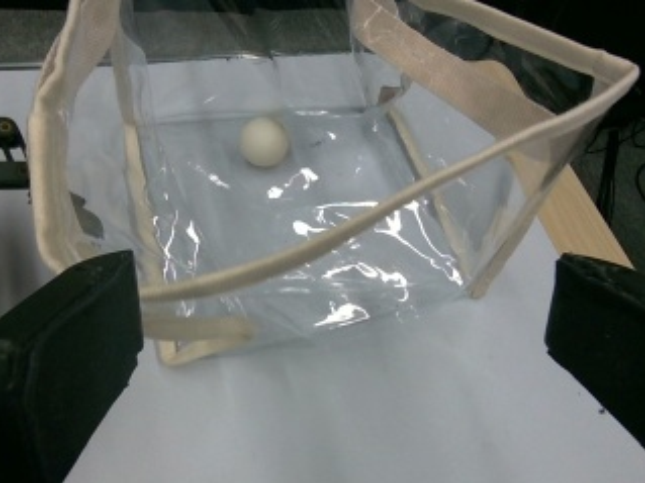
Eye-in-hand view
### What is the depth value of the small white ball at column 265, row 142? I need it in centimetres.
37.2

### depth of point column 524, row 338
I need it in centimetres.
34.6

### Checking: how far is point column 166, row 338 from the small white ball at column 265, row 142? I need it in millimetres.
237

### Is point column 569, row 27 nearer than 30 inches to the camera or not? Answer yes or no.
No

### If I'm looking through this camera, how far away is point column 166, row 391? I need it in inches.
10.8

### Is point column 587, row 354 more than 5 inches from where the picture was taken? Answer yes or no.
No

